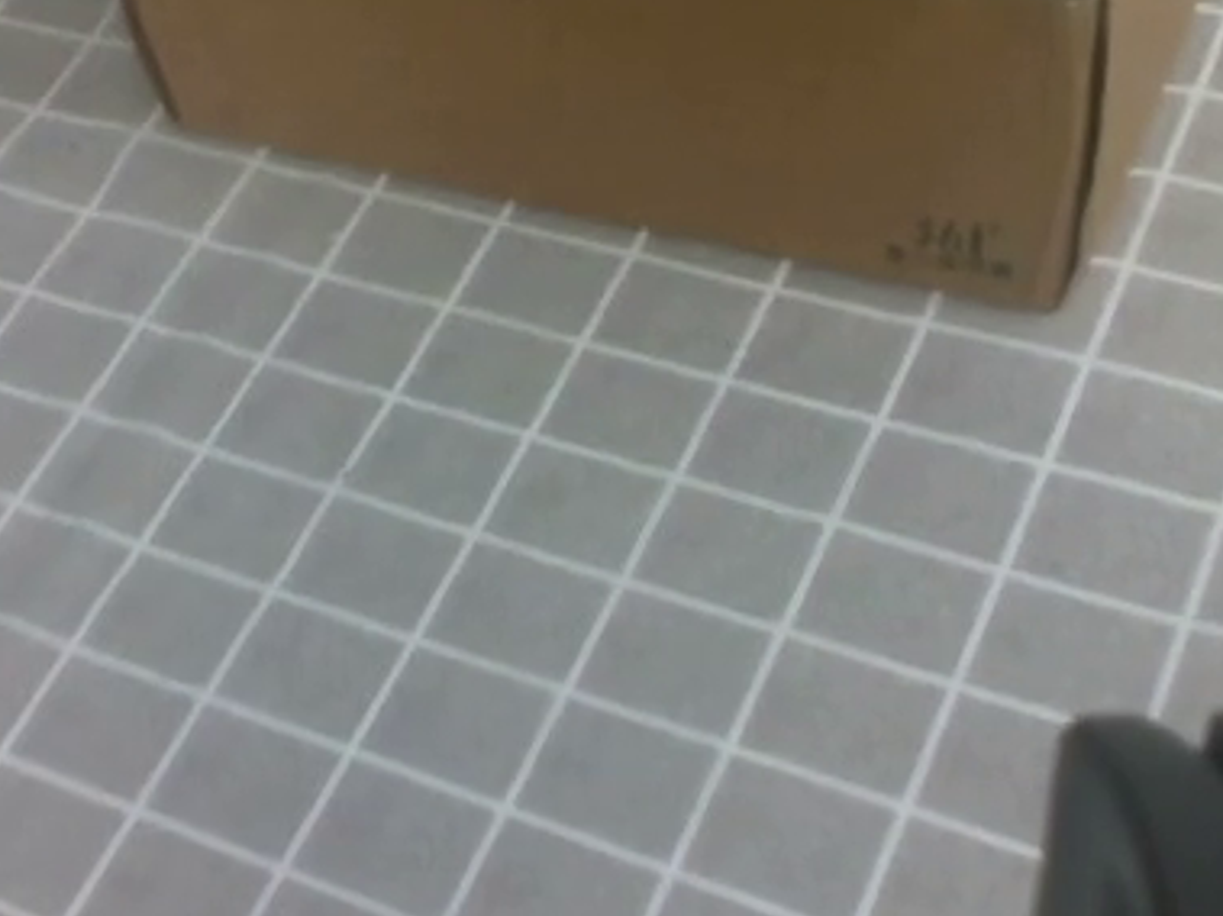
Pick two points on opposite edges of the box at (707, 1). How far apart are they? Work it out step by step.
True size ≈ 33.8 cm
Endpoints: (130, 1), (1195, 1)
Apparent size = 1195 - 130 = 1065 px
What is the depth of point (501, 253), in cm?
64.1
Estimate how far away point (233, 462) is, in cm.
60.8
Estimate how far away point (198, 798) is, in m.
0.540
